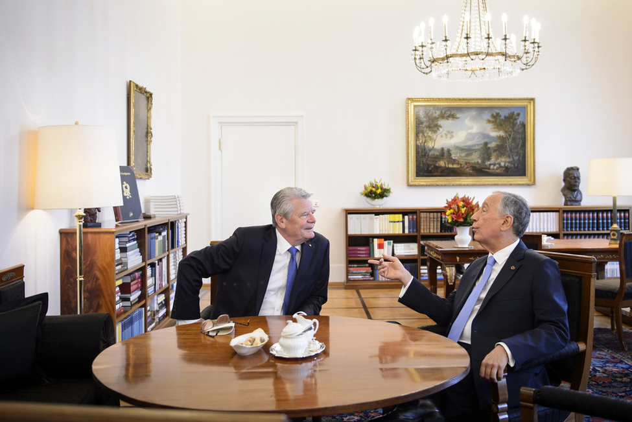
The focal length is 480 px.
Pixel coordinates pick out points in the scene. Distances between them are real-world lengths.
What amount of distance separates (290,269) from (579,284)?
4.57ft

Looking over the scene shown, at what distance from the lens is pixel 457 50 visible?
446 cm

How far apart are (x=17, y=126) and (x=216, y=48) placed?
13.7ft

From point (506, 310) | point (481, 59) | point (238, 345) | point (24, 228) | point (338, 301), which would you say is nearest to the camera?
point (238, 345)

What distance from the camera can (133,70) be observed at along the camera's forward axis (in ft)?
15.6

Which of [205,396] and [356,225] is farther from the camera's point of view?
[356,225]

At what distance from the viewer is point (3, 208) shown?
266 centimetres

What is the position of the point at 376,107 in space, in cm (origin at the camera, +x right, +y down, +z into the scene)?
(85, -143, 662)

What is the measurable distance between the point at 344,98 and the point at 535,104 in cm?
267

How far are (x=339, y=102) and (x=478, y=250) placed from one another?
3195 millimetres

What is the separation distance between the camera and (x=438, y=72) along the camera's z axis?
5.08 meters

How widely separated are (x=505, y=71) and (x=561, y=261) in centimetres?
494

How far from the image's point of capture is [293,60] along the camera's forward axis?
6605mm

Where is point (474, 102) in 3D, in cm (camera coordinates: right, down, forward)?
(220, -150, 660)

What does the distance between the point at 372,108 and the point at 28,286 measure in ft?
16.0

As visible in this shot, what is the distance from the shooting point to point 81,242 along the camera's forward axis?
9.40ft

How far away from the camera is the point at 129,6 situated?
464 centimetres

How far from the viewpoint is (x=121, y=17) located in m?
4.44

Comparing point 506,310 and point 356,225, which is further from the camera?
point 356,225

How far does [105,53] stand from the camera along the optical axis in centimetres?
409

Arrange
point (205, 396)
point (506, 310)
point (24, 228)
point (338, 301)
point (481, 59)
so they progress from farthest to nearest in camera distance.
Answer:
point (338, 301), point (481, 59), point (24, 228), point (506, 310), point (205, 396)

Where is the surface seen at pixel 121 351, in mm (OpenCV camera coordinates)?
(-687, 494, 1680)

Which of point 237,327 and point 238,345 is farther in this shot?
point 237,327
